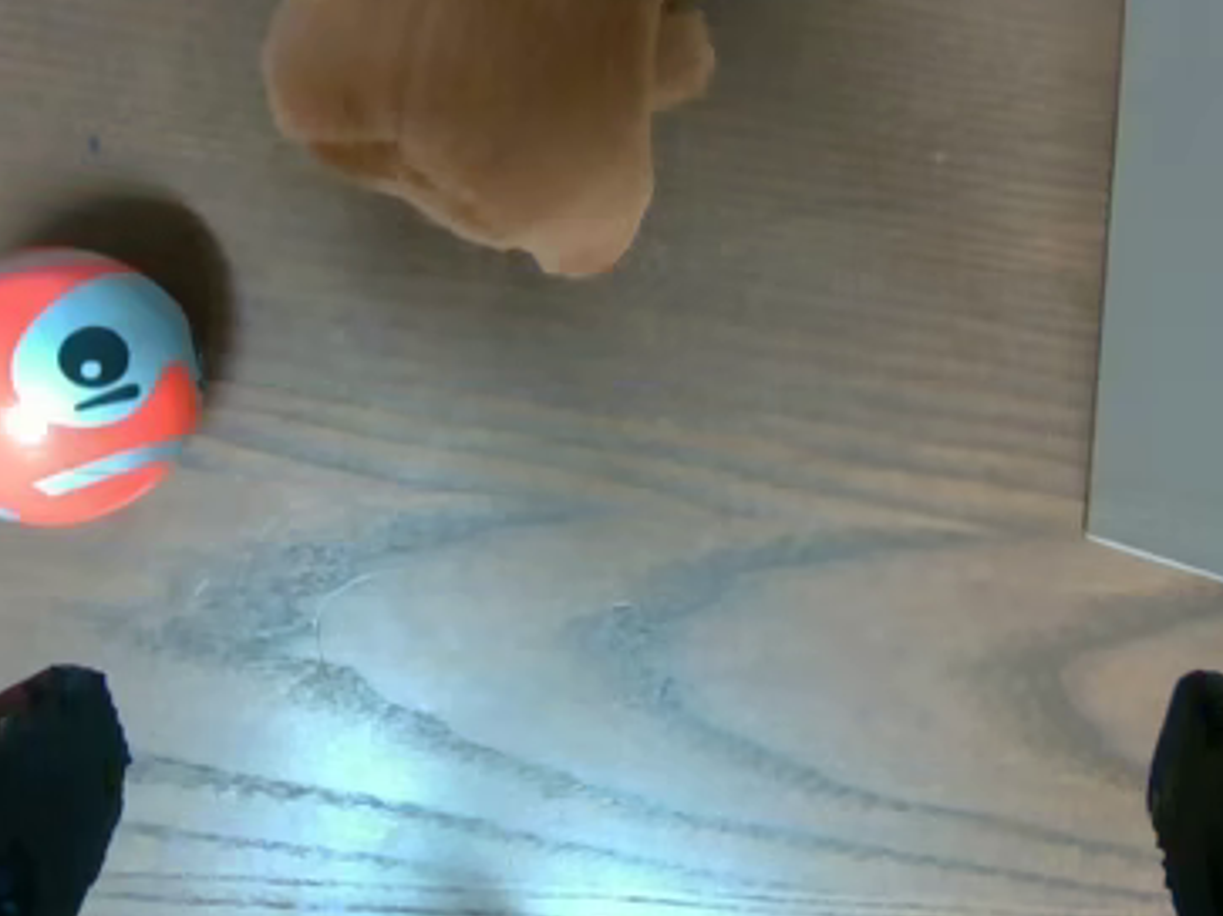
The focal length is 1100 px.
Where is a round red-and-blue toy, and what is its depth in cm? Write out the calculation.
Pixel: (48, 372)
Endpoints: (48, 250), (48, 523)
Size in the image = 523 − 250 = 273 px
Actual size ≈ 5.7 cm
Depth = focal length × actual size ÷ size in the image = 1100 × 5.7 ÷ 273 = 23.0 cm
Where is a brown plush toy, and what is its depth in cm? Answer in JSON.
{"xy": [490, 38], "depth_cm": 20.5}
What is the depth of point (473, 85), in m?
0.207
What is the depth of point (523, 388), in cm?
27.9
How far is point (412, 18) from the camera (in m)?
0.204
